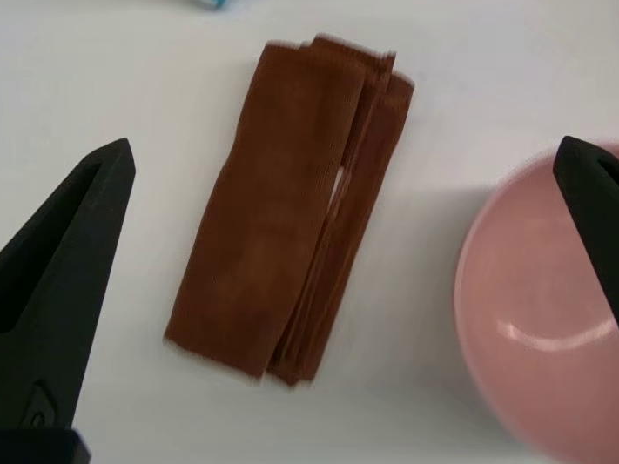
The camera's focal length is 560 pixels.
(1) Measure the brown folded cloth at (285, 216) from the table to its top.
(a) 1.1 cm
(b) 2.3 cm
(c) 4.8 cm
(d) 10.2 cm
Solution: (c) 4.8 cm
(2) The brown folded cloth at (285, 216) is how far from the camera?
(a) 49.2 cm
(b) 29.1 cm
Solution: (b) 29.1 cm
